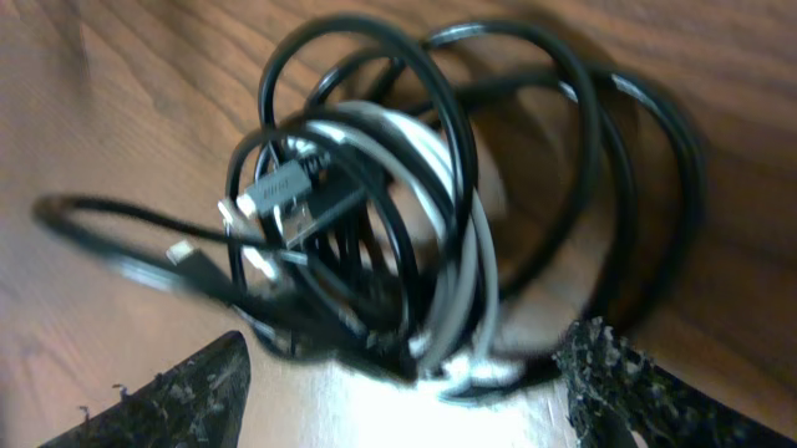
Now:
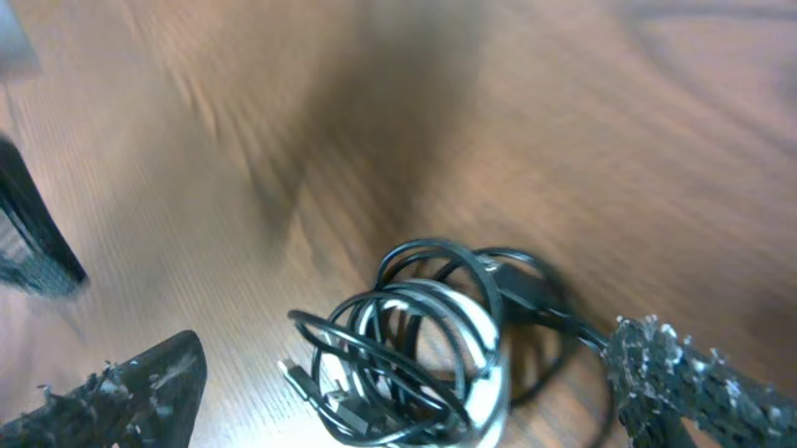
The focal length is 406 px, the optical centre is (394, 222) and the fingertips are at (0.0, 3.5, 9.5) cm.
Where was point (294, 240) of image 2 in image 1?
[130, 93]
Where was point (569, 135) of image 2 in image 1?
out of view
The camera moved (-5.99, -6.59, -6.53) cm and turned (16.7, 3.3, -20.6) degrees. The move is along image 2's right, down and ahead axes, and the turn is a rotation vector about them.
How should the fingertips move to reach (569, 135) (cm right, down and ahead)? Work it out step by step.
In image 1: out of view, so can't triangulate
Depth by eye ≈ 23.1 cm
Right of the camera = (x − centre x) × depth / focal length = (569 − 394) × 23.1 / 406 = 10.0 cm
Down from the camera = (y − centre y) × depth / focal length = (135 − 222) × 23.1 / 406 = -5.0 cm
From the fingertips = (right, down, depth) − fingertips = (10.0, -5.0, 23.1) − (0.0, 3.5, 9.5) = (10.0, -8.5, 13.6) cm
Would the fingertips close on that exact spot? no
